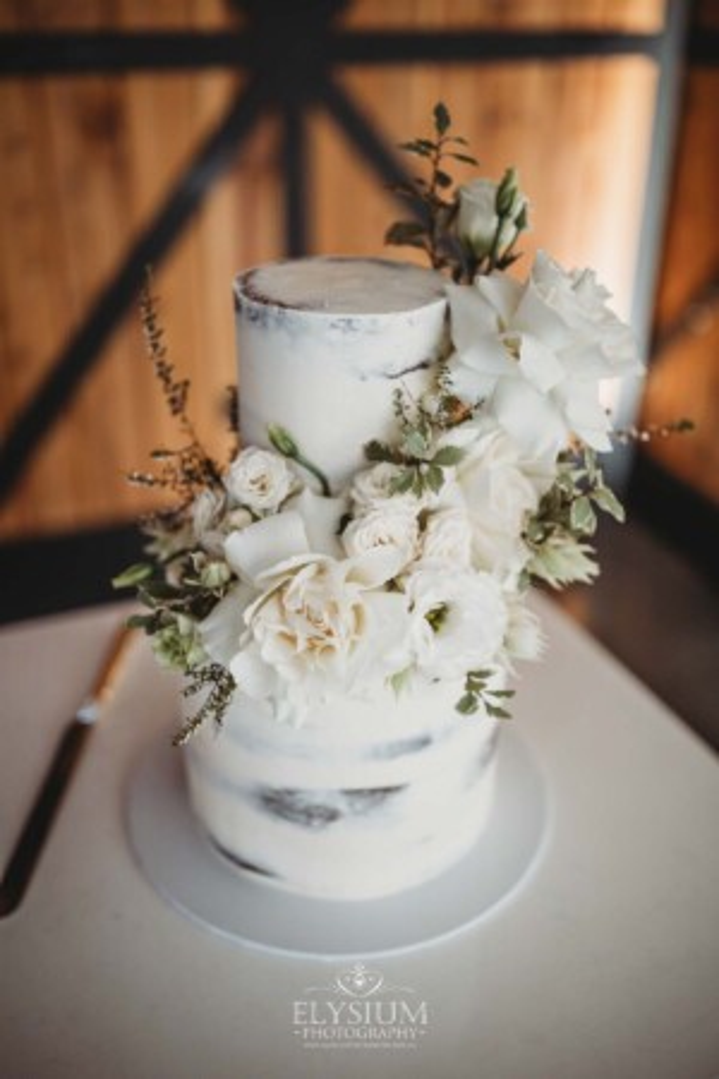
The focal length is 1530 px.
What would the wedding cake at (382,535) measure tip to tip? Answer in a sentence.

A ruler laid along the wedding cake at (382,535) would read about 33 cm.

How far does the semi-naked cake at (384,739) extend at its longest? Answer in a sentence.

The longest visible dimension of the semi-naked cake at (384,739) is 28 cm.

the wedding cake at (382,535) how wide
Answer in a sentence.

The wedding cake at (382,535) has a width of 19 cm.

